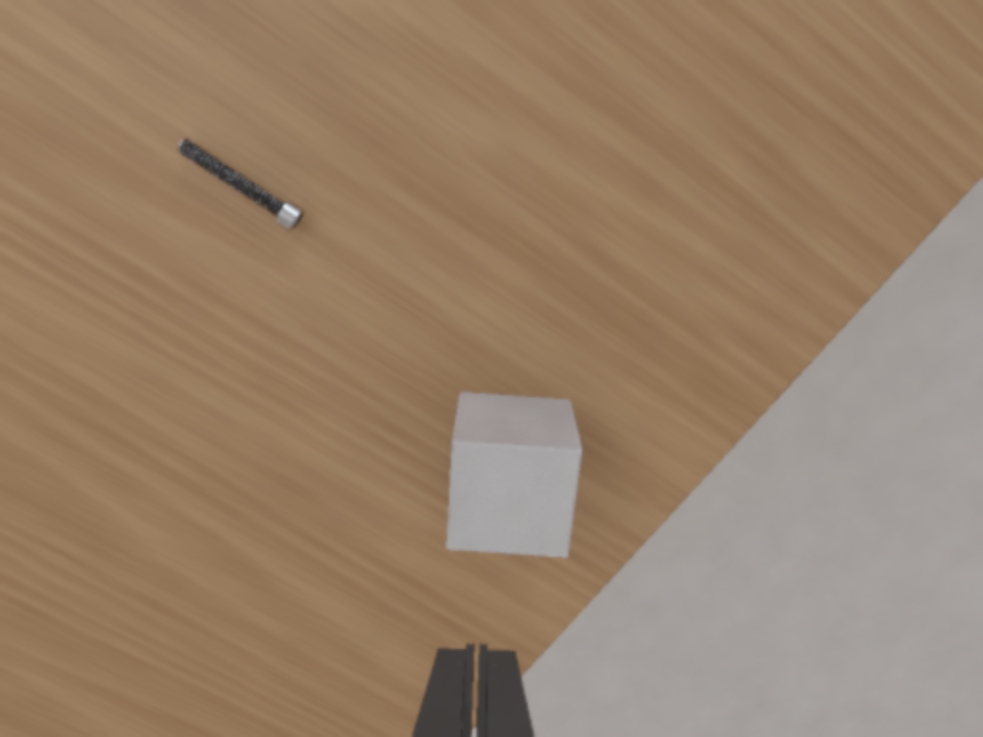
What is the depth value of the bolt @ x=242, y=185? 21.4 cm
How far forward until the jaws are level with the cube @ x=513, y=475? 9.0 cm
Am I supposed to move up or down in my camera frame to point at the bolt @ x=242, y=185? up
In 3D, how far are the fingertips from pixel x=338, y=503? 15.3 cm
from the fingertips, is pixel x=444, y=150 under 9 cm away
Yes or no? no
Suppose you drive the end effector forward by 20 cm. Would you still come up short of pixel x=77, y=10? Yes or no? no
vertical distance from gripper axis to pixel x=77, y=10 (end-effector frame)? up 13.3 cm
